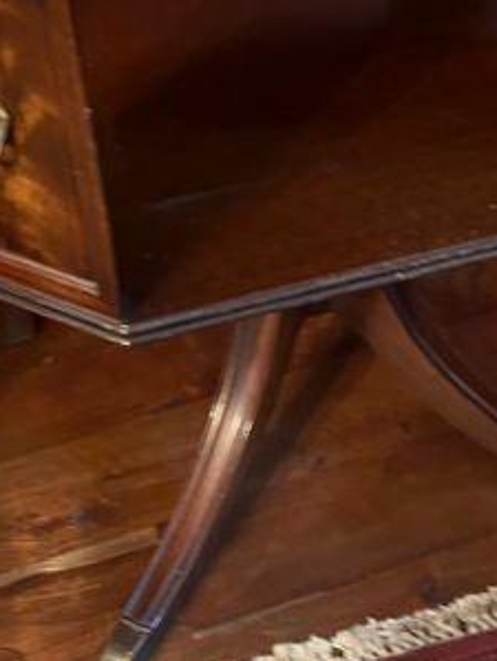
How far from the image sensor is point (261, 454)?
5.02ft

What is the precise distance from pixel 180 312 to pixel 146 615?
51 cm

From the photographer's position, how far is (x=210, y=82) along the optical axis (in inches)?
43.3

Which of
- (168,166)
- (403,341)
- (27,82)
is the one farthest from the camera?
(403,341)

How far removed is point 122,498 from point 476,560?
0.40m

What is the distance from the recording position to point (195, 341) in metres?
1.66

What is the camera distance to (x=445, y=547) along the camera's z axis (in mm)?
1434

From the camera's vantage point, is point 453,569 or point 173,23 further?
point 453,569

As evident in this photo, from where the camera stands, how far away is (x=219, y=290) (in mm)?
944

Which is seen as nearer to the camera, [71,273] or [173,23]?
[71,273]

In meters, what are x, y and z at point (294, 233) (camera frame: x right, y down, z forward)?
(0.04, -0.07, 0.97)

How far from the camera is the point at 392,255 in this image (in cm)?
96

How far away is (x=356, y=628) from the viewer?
1370 mm

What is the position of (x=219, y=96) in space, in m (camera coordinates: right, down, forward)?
(-0.03, -0.20, 1.09)

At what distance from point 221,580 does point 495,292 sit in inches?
21.4

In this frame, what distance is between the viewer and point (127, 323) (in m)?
0.93

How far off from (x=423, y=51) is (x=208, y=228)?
0.93ft

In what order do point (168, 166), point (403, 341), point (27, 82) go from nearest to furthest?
point (27, 82)
point (168, 166)
point (403, 341)

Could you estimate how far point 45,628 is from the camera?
1.40 m

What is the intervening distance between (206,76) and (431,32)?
212 millimetres

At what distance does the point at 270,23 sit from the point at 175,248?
30cm

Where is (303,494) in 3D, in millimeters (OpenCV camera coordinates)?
(63, 182, 1490)

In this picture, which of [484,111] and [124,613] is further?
[124,613]
